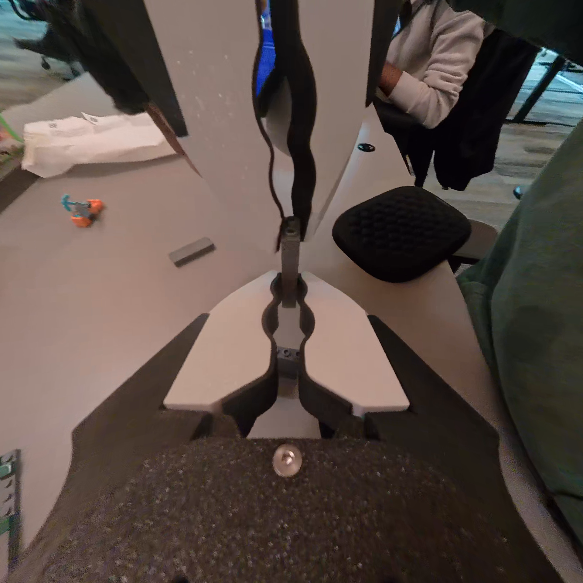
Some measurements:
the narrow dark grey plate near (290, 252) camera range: 4in
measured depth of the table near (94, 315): 9in
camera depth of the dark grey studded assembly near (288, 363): 7in
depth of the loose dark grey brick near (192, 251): 11in
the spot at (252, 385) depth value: 3in
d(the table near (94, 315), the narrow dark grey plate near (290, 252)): 9in
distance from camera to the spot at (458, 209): 63in
